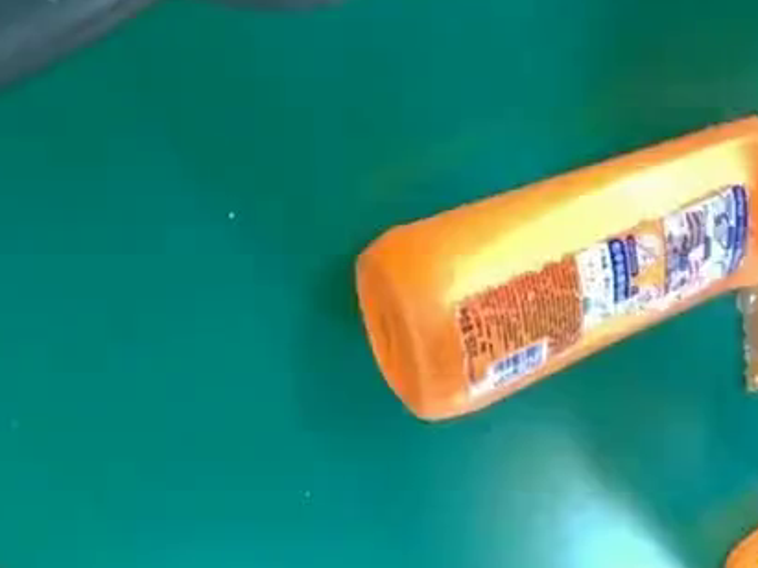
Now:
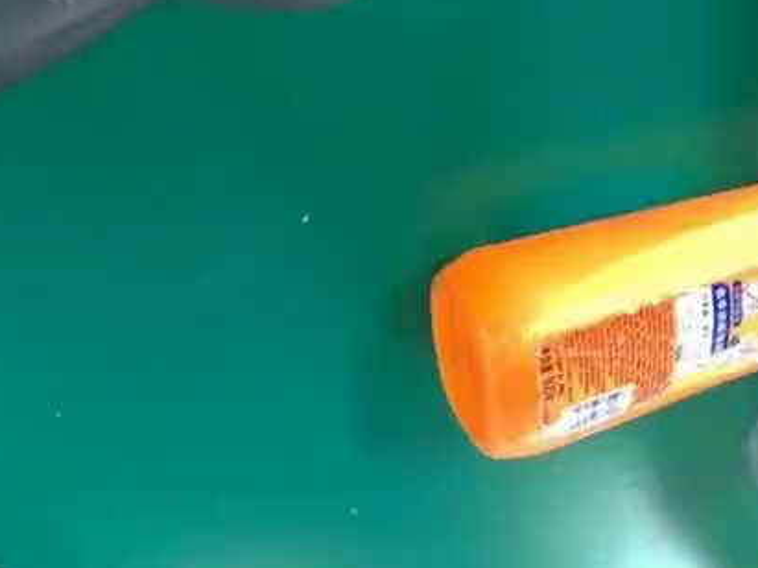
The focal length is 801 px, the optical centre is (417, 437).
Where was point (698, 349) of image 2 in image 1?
[602, 300]
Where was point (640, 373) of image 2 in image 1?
[553, 326]
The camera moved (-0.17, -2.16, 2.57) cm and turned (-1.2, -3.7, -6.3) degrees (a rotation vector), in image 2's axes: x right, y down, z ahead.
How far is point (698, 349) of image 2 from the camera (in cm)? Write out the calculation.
Same point in image 1: (602, 300)
Lens distortion: small
Corrected for the turn = (602, 300) rotated by (1.2, 3.7, 6.3) degrees = (673, 305)
Shift in y = 305 - 349 = -44 px
Pixels from centre = 305 - 437 = -132 px
Depth = (focal length * move down - pixels from centre * move ahead) / shift = (801 * (-2.16) - (-132) * 2.57) / (-44) = (-1730.16 - (-339.24)) / (-44) = -1390.92 / (-44) = 31.6 cm
